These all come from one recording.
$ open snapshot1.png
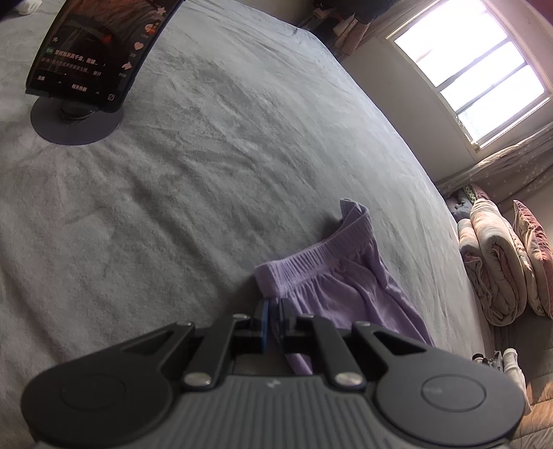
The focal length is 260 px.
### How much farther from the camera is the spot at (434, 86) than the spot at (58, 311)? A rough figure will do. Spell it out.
one thousand six hundred eighty-eight millimetres

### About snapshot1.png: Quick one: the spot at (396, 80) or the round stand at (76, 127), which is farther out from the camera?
the spot at (396, 80)

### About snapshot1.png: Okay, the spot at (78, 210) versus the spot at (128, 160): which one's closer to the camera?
the spot at (78, 210)

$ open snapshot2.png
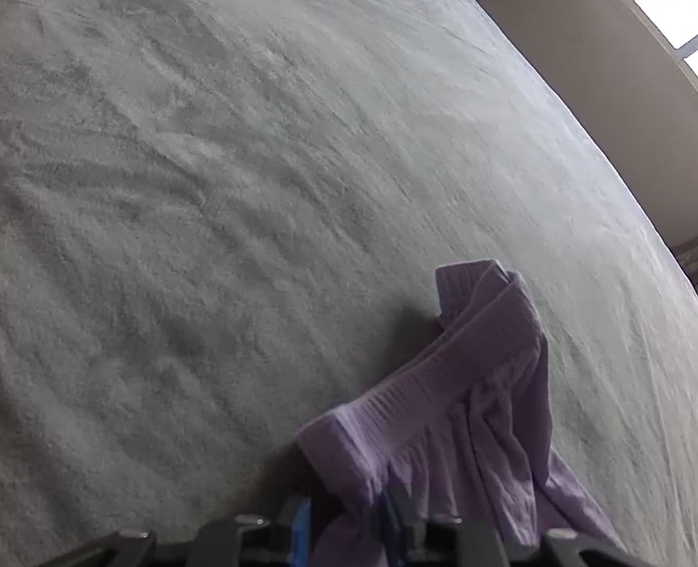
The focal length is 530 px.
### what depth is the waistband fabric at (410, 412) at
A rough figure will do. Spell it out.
one hundred ninety-nine millimetres

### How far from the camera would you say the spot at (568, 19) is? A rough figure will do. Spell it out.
two thousand one hundred ten millimetres

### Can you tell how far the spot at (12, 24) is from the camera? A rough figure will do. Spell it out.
one hundred ninety-two millimetres

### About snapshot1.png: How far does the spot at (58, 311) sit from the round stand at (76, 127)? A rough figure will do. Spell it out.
one hundred forty-one millimetres

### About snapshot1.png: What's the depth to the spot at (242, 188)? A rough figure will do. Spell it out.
two hundred twenty-two millimetres

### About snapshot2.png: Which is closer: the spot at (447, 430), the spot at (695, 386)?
the spot at (447, 430)

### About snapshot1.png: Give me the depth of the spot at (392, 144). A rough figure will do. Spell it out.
nine hundred seventeen millimetres

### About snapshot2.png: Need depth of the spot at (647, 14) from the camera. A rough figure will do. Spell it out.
one thousand nine hundred seventy-seven millimetres

